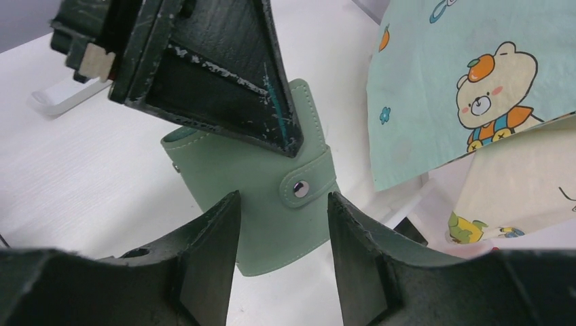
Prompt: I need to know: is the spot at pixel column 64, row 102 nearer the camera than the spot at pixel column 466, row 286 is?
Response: No.

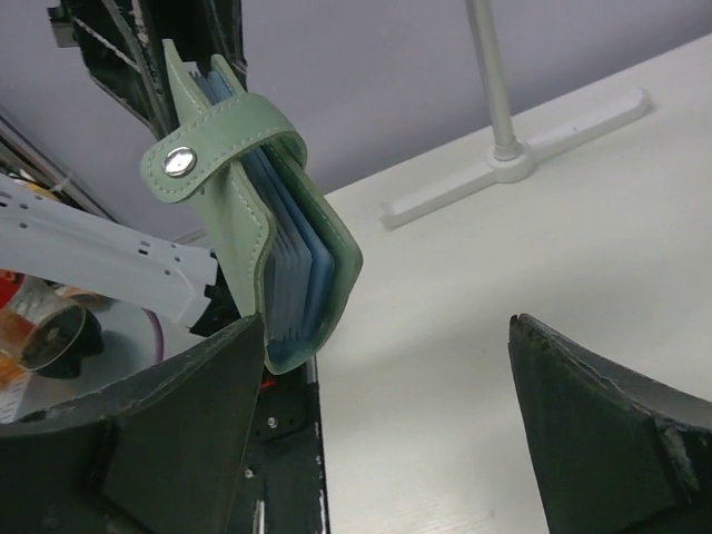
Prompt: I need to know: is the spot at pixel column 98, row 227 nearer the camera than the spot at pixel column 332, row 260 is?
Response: No.

